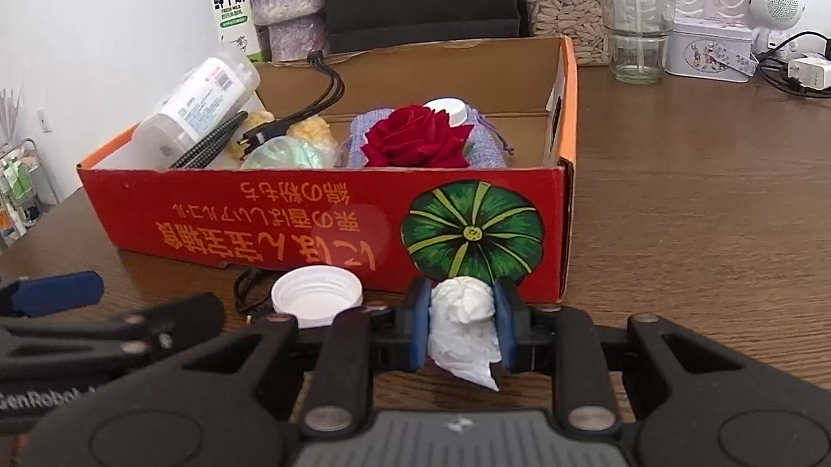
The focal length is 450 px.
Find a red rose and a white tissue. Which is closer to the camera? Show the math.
Red rose: at (416, 136), depth ≈ 21.4 cm
White tissue: at (462, 340), depth ≈ 12.3 cm
Compare the depths: 12.3 < 21.4
Closer: white tissue
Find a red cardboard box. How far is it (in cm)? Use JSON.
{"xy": [382, 223], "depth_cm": 18.5}
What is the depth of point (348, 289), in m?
0.192
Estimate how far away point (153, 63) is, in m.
0.793
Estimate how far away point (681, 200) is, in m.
0.253
